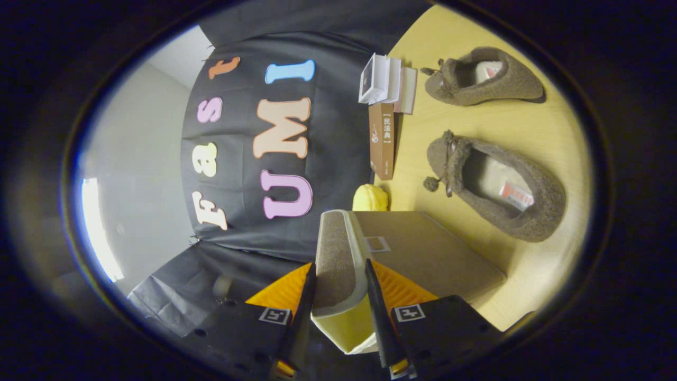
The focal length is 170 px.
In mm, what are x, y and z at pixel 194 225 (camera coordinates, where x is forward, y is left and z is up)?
(1093, 1299, -288)

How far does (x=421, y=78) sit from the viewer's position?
12.33 inches

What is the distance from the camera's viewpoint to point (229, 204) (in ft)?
3.320

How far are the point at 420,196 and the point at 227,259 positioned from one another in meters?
1.365

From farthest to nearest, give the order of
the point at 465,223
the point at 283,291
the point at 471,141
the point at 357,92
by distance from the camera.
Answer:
the point at 357,92
the point at 465,223
the point at 471,141
the point at 283,291

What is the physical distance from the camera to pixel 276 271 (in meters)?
1.013

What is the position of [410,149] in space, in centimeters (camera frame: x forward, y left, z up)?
(42.1, -18.1, 14.5)

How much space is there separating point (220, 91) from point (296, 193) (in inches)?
38.63

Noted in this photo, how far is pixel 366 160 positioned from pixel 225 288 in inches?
52.80

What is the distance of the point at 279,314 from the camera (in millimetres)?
61

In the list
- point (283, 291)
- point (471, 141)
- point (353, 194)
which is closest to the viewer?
point (283, 291)

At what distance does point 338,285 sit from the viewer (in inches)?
4.62

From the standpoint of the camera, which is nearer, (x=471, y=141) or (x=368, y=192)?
(x=471, y=141)

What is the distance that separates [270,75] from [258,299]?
1.150m

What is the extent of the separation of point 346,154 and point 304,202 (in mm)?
403

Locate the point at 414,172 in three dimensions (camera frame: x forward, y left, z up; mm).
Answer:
(396, -176, 70)

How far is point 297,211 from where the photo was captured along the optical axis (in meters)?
1.042

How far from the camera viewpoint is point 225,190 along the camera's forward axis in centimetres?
97.1

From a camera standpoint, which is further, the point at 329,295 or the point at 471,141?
the point at 471,141

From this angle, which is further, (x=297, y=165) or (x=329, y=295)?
(x=297, y=165)

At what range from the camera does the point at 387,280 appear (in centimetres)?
10.5

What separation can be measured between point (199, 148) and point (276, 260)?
3.486 ft

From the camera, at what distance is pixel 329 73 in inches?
28.30
